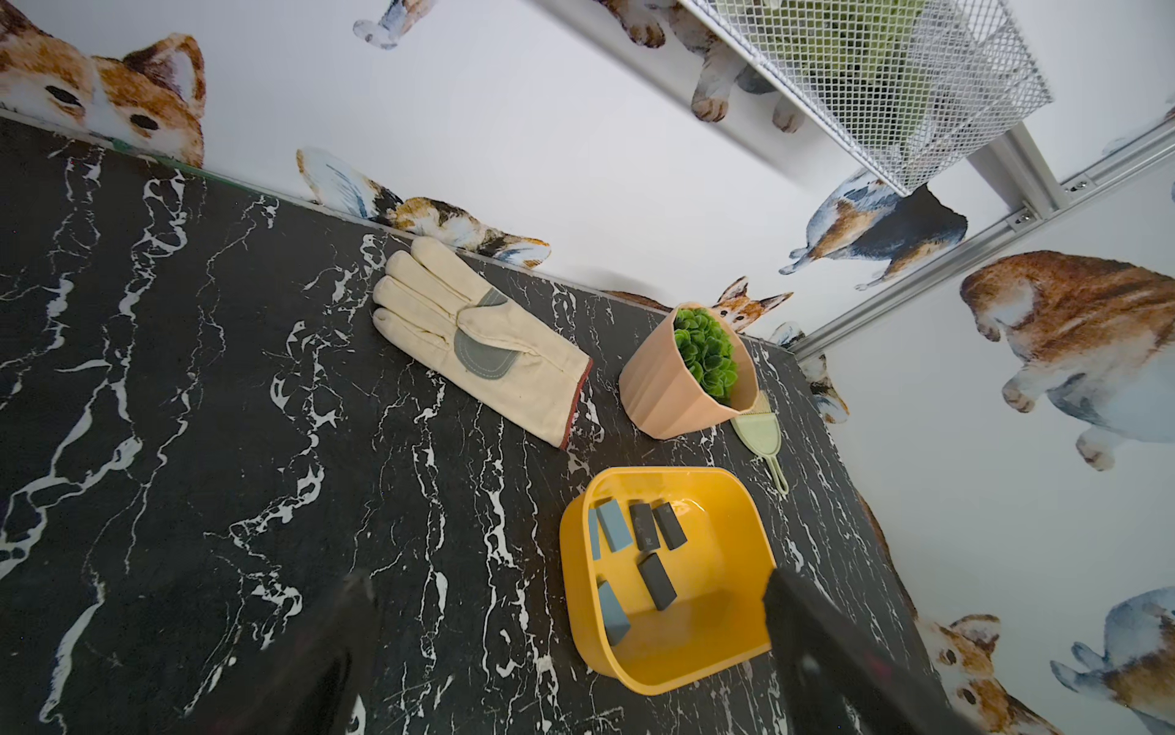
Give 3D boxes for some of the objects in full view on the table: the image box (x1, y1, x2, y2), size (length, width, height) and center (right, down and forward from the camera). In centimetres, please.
1. white work glove: [373, 237, 591, 449], [23.9, 11.9, 1.9], [-10.9, -2.7, 44.3] cm

